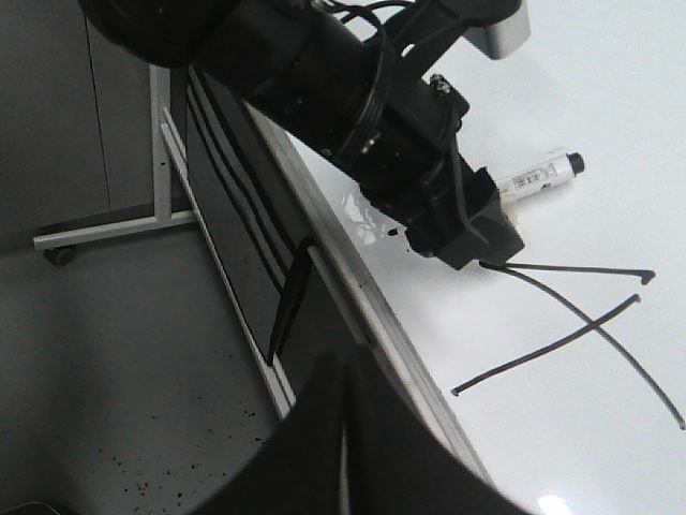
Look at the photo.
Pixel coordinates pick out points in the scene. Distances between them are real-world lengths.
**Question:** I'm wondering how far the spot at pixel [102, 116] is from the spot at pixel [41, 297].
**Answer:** 503 millimetres

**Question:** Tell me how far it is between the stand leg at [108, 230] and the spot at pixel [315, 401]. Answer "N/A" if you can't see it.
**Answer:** About 1351 millimetres.

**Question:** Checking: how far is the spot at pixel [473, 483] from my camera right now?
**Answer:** 66 millimetres, roughly.

